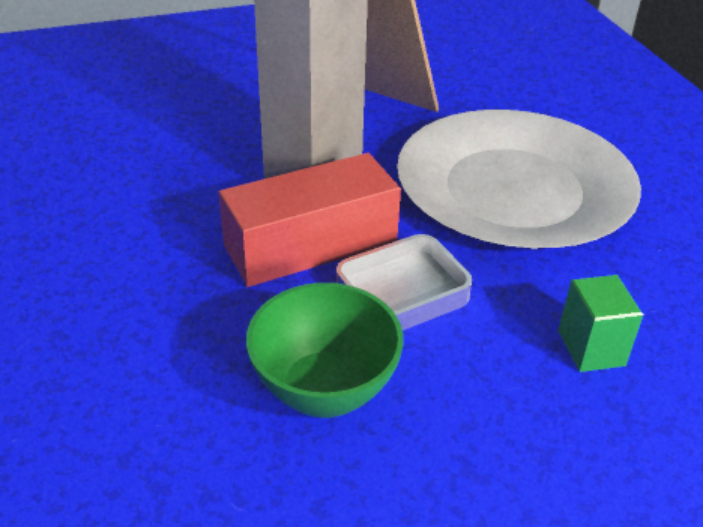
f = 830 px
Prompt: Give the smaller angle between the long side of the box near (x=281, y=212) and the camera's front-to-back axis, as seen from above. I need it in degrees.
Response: 63 deg

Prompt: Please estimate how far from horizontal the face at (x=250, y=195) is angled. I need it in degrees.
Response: 0 deg

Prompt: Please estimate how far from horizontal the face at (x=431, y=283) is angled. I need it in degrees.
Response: 0 deg

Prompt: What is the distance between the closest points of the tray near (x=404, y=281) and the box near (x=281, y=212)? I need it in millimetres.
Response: 14 mm

